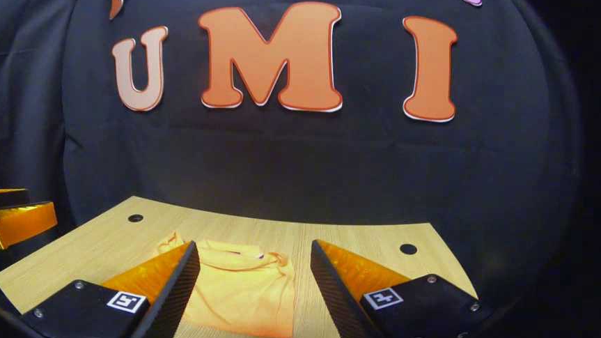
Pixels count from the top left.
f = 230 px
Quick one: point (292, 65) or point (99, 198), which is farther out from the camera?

Point (99, 198)

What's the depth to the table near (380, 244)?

~553 mm

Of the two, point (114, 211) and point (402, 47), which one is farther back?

Point (114, 211)

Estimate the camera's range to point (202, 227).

~570 mm

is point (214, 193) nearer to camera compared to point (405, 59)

No

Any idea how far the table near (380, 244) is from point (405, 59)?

~518 mm

